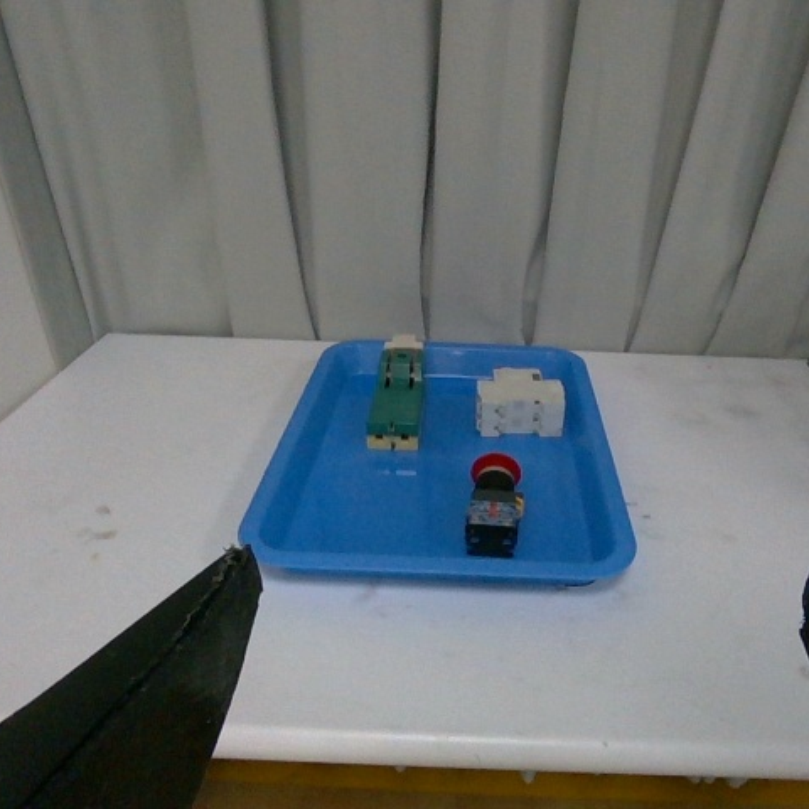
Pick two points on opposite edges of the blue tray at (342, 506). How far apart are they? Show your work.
Actual span ≈ 26.2 cm
Opposite edges: (275, 453), (613, 469)
Span in pixels = √((613 − 275)² + (469 − 453)²) = 338 px
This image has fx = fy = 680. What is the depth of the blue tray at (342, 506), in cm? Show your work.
Depth = focal length × actual span ÷ span in pixels = 680 × 26.2 ÷ 338 = 52.7 cm
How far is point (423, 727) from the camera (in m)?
0.36
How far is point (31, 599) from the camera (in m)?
0.43
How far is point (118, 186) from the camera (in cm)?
65.5
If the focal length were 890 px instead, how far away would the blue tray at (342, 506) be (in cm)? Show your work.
Depth = focal length × actual span ÷ span in pixels = 890 × 26.2 ÷ 338 = 69.0 cm
